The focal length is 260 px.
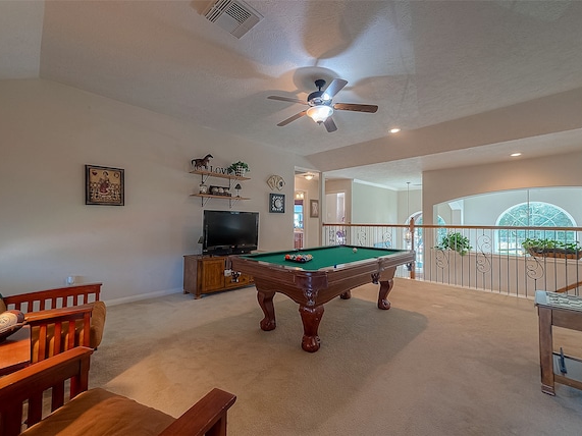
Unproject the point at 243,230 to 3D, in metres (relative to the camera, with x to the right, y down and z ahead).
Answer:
(-0.79, 0.21, 4.27)

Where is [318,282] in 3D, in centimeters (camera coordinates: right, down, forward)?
(20, 48, 190)

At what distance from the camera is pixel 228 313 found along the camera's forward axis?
3.10 metres

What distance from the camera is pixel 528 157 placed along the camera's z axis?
16.4ft

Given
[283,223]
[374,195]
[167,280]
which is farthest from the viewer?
[374,195]

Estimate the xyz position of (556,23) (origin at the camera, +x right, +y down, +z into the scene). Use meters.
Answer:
(2.00, -1.46, 1.90)

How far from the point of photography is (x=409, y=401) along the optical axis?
5.18 ft

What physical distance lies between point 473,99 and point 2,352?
453cm

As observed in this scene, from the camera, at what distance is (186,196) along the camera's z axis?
4.06 meters

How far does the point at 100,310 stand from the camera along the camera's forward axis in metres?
2.07

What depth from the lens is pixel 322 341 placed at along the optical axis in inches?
92.3

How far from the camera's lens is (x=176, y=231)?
397 cm

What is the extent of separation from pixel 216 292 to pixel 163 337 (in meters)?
1.49

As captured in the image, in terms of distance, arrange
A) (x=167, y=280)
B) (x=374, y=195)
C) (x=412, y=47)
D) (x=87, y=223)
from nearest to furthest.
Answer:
(x=412, y=47) → (x=87, y=223) → (x=167, y=280) → (x=374, y=195)

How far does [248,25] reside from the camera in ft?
6.44

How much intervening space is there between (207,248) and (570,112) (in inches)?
196

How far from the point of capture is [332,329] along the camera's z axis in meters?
2.60

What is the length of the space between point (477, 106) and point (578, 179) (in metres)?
3.21

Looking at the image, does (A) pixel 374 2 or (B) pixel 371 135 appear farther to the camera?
(B) pixel 371 135

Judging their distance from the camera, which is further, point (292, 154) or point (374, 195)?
point (374, 195)

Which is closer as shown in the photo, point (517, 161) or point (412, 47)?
point (412, 47)

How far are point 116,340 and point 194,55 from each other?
8.84 feet

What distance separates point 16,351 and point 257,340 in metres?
1.59
